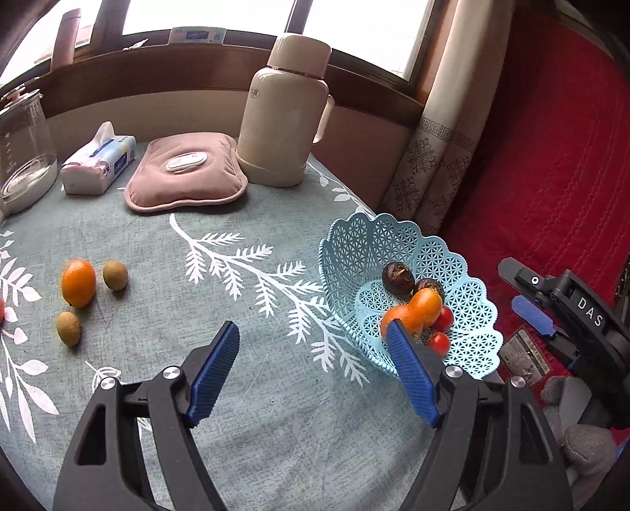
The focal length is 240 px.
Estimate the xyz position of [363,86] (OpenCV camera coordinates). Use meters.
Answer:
(0.152, -0.515, 0.573)

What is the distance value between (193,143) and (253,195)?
138 mm

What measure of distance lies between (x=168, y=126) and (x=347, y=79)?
0.487 m

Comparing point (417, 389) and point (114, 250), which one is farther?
point (114, 250)

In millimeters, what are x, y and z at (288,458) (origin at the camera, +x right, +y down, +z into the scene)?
(-16, 137, 124)

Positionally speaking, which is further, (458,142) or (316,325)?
(458,142)

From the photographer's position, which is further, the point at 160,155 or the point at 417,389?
the point at 160,155

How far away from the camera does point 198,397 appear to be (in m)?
0.065

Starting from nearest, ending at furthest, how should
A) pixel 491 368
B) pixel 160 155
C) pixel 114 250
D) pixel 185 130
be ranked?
pixel 491 368 → pixel 114 250 → pixel 160 155 → pixel 185 130

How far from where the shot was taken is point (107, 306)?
6.12 inches

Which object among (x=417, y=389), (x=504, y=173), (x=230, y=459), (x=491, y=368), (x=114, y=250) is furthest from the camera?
(x=504, y=173)

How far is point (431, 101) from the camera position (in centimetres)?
65.5

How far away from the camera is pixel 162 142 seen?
32.6cm

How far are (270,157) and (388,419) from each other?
0.359 m

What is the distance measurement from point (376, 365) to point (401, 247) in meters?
0.189

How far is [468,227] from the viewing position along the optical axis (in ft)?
2.796

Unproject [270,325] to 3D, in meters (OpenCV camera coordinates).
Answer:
(-0.035, 0.056, 0.198)

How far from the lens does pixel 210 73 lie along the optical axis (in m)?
0.380

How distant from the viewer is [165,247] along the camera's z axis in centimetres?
22.0

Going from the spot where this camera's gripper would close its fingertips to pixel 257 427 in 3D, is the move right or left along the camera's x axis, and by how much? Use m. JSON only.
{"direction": "left", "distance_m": 0.038}

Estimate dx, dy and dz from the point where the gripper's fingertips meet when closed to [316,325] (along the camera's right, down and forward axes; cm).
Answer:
(0.4, 2.4, 8.1)

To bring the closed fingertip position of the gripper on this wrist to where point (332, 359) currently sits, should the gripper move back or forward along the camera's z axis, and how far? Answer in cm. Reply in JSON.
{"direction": "forward", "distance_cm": 6.1}

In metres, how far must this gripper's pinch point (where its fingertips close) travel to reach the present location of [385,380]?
0.111

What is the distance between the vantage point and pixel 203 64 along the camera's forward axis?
13.99 inches

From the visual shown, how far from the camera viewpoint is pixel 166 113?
1.288 ft

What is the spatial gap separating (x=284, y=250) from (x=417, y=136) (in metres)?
0.778

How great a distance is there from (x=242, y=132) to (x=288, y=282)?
0.256m
